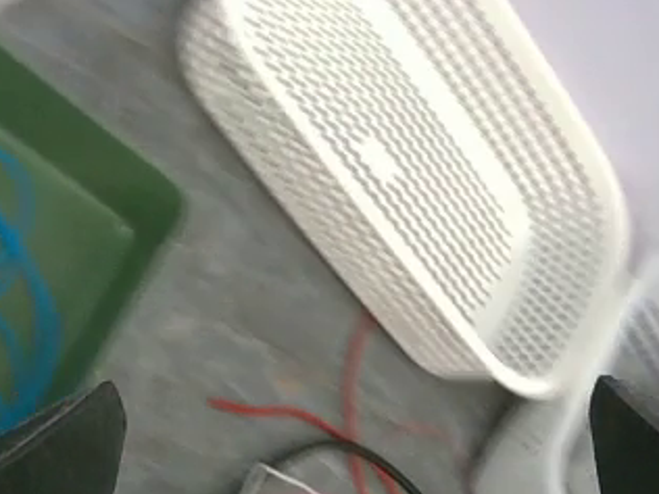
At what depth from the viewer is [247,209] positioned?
0.510 m

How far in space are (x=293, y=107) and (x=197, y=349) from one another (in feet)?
0.471

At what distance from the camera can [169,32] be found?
51.1 cm

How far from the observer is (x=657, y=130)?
59.8cm

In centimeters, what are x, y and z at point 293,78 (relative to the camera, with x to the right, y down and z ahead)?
(-2.4, -11.3, 55.9)

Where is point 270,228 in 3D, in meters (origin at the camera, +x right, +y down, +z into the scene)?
(-0.037, -0.011, 0.517)

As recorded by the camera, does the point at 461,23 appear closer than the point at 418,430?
No

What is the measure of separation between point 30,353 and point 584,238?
0.419m

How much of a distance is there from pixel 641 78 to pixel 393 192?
19.6 centimetres

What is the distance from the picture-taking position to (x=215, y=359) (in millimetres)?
466

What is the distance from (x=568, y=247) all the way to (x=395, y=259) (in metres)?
0.226

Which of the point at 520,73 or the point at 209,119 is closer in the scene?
the point at 209,119

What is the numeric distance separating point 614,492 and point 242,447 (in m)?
0.351

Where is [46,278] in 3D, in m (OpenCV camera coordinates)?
(-0.142, 0.016, 0.415)

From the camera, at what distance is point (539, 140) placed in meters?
0.639

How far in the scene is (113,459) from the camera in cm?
14.3

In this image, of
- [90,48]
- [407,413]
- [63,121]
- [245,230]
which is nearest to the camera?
[63,121]

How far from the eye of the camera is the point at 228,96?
477 mm

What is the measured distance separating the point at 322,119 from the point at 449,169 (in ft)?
0.405

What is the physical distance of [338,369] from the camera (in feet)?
1.705

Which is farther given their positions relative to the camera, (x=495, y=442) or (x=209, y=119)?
(x=495, y=442)

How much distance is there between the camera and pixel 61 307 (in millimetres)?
417

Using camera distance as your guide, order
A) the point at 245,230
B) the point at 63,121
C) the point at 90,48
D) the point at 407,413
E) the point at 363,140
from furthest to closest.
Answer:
the point at 363,140, the point at 407,413, the point at 245,230, the point at 90,48, the point at 63,121
